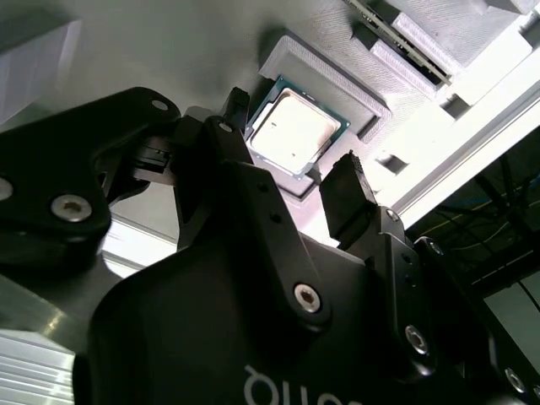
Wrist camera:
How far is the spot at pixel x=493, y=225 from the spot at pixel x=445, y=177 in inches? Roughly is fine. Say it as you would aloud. fifty-six inches
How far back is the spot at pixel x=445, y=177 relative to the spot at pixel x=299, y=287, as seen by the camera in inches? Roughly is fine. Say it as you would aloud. five inches
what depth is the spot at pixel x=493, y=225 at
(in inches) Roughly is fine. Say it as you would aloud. fifty-three inches
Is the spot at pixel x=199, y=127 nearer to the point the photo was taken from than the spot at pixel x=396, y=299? no
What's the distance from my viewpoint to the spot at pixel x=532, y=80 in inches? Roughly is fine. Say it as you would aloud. six inches
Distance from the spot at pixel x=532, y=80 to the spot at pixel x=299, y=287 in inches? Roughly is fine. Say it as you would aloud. six inches
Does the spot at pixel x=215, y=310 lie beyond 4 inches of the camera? no
